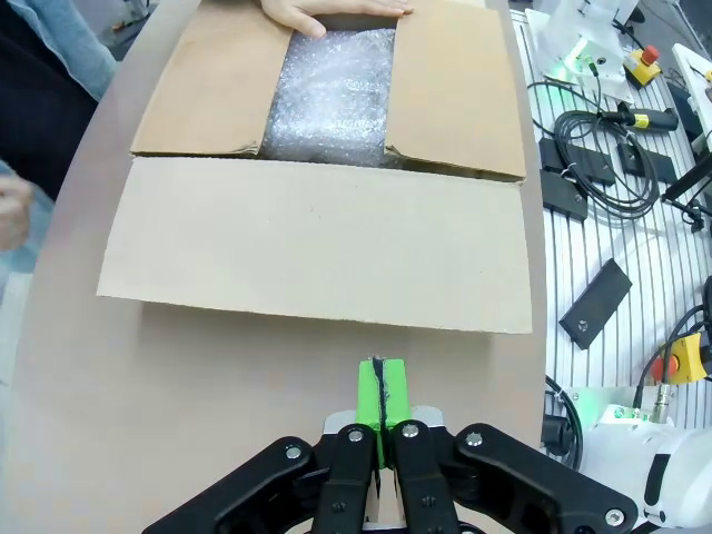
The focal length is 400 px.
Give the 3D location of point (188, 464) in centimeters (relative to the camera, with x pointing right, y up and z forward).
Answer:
(-16.6, -17.3, 33.6)

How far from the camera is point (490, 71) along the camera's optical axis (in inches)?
13.76

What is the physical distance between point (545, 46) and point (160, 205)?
788 millimetres

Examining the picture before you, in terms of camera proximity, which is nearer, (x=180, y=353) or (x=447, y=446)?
(x=447, y=446)

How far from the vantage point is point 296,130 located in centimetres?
34.6

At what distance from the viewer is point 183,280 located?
265 mm

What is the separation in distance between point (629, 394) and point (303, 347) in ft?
1.61

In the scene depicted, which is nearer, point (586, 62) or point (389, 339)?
point (389, 339)

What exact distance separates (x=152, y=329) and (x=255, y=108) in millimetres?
236

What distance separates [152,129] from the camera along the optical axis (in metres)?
0.31

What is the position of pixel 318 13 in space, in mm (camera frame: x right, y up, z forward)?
(-49, 307, 384)

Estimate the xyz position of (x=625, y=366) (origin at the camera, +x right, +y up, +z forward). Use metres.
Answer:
(0.410, -0.127, 0.522)

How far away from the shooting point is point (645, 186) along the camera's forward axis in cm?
57.8

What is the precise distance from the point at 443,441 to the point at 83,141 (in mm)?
553

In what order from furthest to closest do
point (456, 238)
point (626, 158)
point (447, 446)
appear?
point (626, 158) → point (456, 238) → point (447, 446)

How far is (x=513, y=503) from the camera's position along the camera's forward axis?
89mm

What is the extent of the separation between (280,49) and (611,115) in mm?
617

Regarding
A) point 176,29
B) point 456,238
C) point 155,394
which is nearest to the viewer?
point 456,238

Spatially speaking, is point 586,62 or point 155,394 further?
point 586,62

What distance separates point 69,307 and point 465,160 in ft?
1.42

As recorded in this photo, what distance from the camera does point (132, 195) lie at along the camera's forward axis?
0.29 metres

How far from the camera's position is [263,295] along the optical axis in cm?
26.6

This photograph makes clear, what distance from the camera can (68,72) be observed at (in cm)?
39.2
